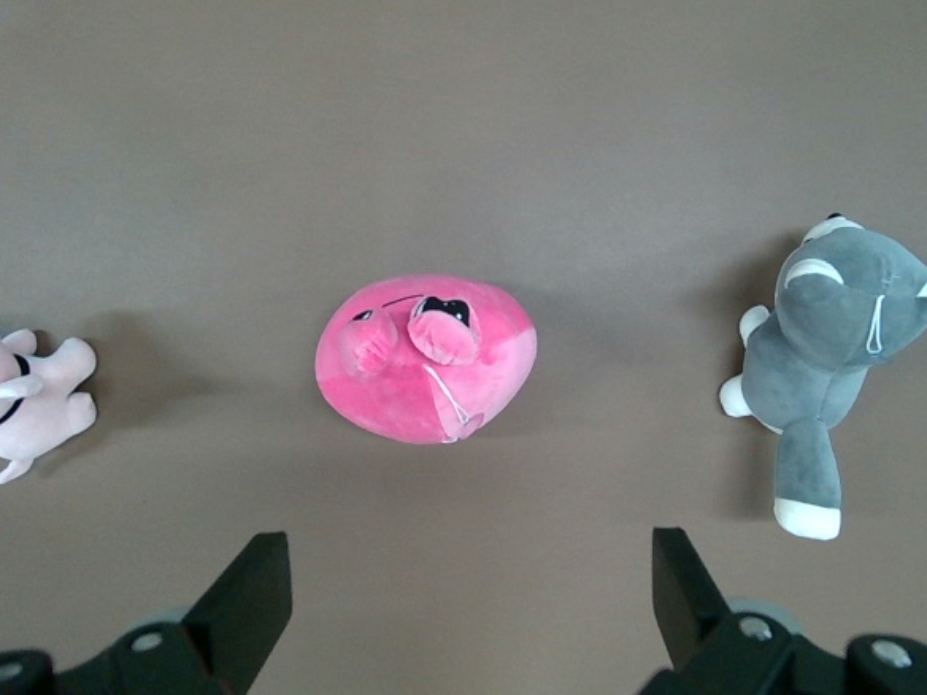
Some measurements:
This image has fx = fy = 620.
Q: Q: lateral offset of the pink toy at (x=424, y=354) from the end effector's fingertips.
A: left by 5.1 cm
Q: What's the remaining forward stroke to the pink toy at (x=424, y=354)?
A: 29.1 cm
